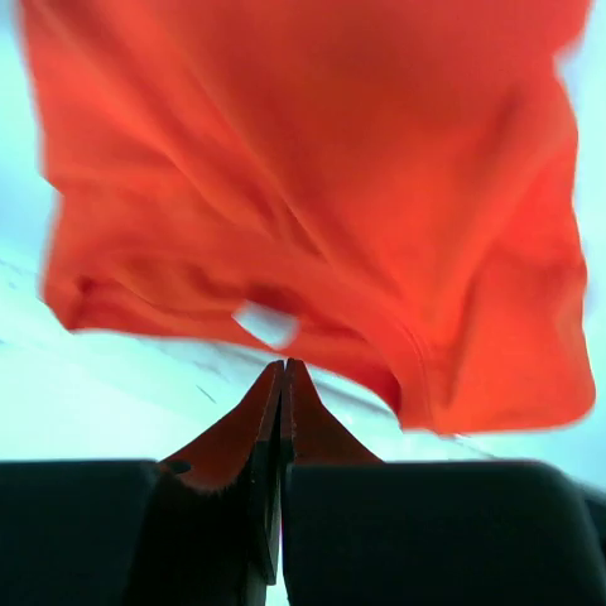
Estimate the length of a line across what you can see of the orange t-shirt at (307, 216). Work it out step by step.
Actual size ~ 22.5 cm
Endpoints: (58, 216), (573, 216)
Size in the image = 573 - 58 = 515 px
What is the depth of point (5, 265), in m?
0.332
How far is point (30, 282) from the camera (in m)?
0.335
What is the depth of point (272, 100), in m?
0.180
